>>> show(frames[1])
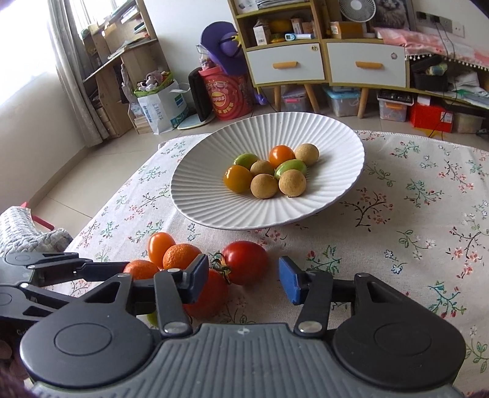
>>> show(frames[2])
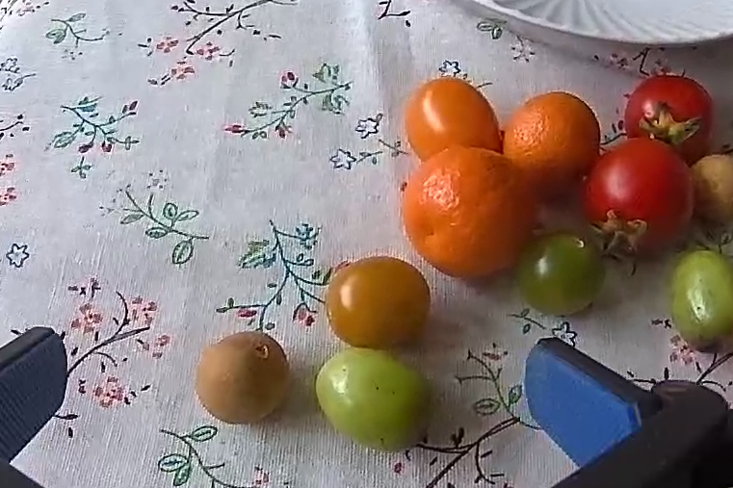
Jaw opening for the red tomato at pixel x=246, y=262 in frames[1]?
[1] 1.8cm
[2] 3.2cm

2

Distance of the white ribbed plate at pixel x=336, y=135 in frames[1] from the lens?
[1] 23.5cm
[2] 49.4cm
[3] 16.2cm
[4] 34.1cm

1

